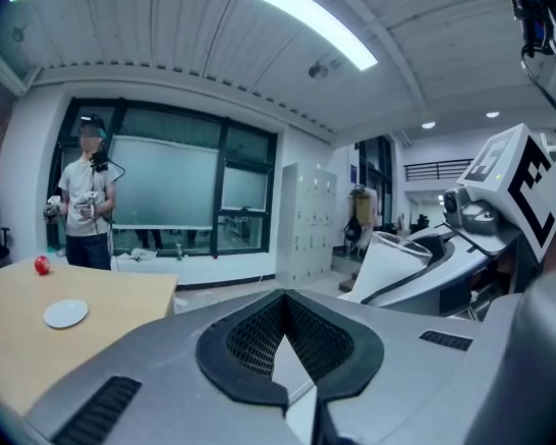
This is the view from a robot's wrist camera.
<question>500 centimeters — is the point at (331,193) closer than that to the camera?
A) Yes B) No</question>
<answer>A</answer>
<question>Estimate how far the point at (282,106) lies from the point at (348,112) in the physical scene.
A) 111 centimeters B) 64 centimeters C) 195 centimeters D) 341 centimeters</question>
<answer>A</answer>
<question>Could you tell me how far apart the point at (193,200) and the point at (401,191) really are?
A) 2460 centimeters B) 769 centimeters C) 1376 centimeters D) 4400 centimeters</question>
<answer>B</answer>
